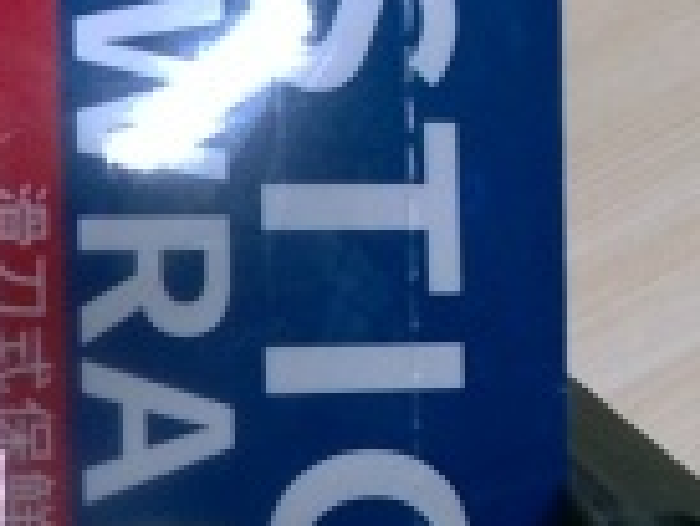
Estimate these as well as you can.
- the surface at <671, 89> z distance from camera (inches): 10.9
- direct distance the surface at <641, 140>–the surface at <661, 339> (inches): 1.8
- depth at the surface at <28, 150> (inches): 2.3
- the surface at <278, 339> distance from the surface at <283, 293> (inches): 0.1
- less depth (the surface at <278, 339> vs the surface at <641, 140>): surface at <278, 339>
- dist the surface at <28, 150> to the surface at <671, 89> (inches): 9.4
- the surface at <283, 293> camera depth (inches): 2.5
